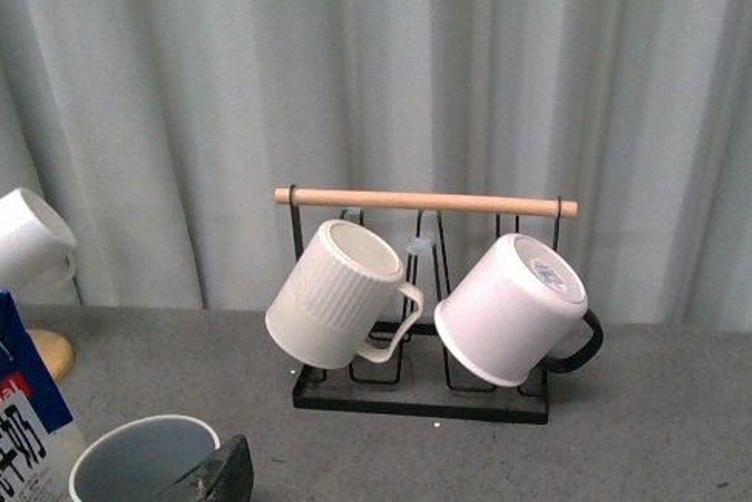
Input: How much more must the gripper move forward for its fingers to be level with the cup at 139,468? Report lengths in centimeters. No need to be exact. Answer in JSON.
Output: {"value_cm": 21}
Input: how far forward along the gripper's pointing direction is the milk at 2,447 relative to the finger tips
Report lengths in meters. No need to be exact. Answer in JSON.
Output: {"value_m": 0.15}
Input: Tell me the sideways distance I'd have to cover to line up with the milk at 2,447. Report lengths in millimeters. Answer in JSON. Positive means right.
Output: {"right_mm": -228}
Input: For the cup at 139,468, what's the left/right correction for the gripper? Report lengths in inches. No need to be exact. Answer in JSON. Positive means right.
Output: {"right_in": -8}
